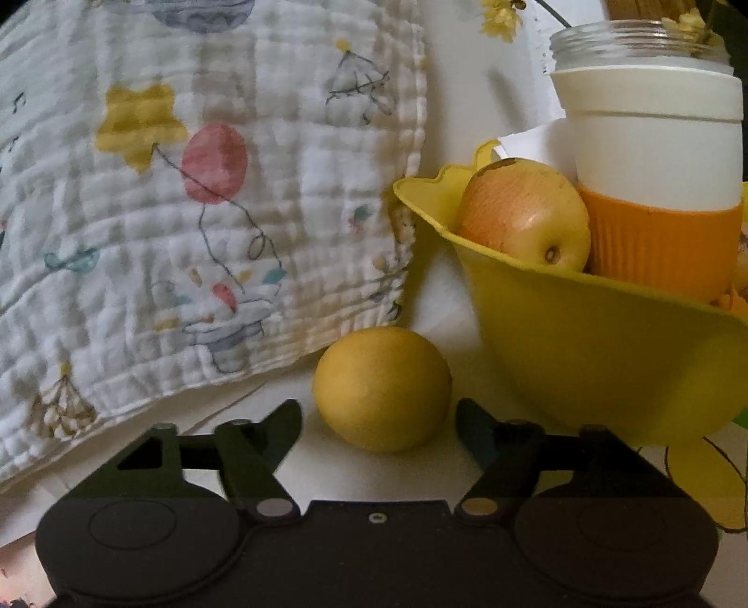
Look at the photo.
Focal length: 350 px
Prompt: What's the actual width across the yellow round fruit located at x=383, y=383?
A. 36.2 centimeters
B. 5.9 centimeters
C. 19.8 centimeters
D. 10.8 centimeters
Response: B

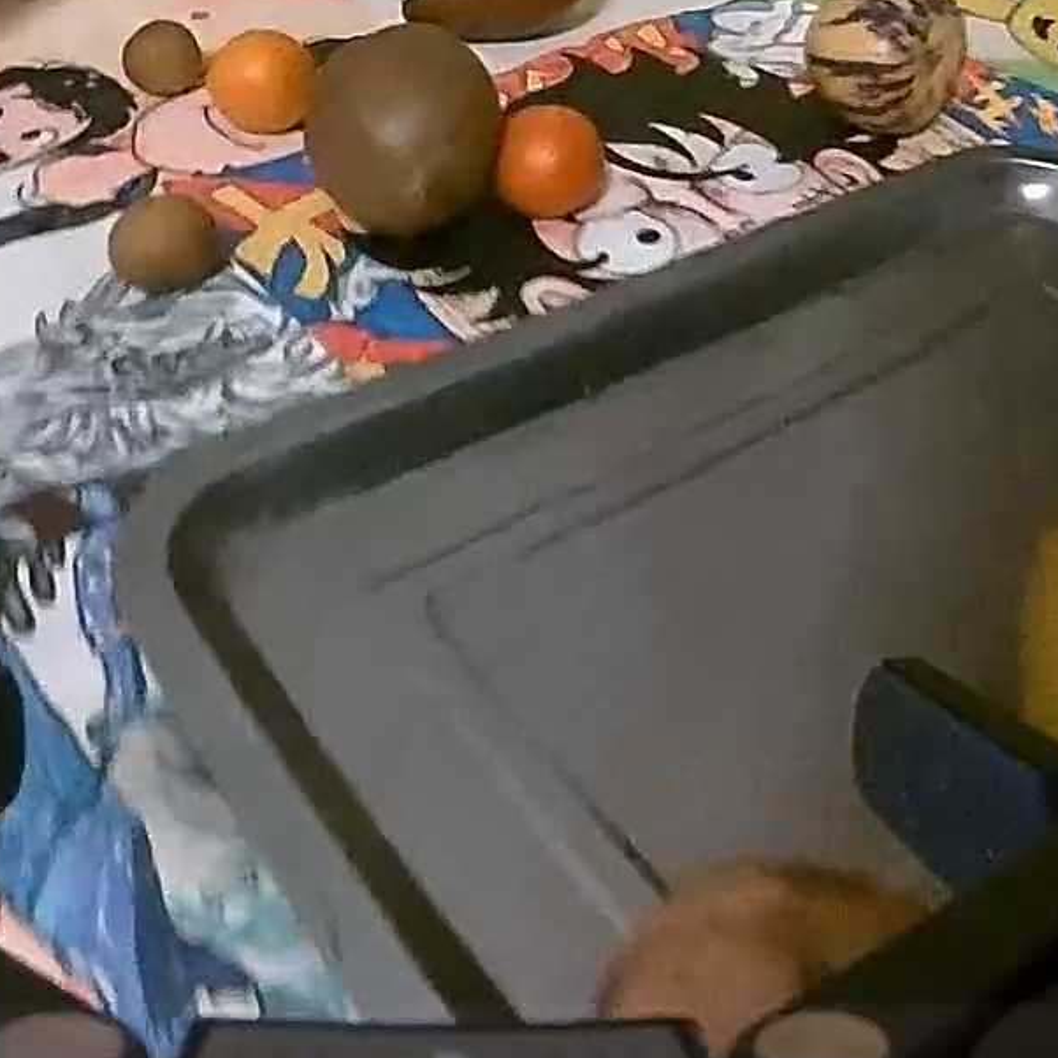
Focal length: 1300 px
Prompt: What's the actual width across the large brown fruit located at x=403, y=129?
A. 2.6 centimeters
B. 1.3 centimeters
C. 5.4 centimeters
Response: C

